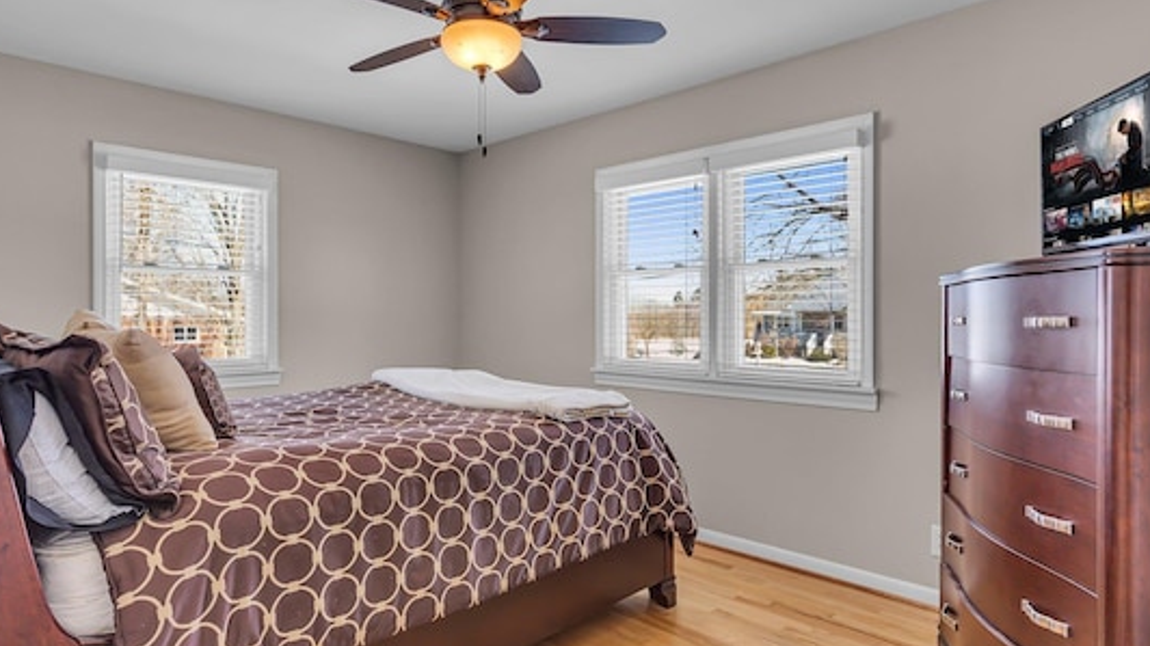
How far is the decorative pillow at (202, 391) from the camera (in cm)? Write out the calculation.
Edge pixels: (184, 345), (233, 438)
Real size: about 32.9 cm
Apparent size = sqrt((233 - 184)^2 + (438 - 345)^2) = 105 px
Focal length: about 680 px
Distance from the camera = focal length * real size / apparent size = 680 * 32.9 / 105 = 213.1 cm
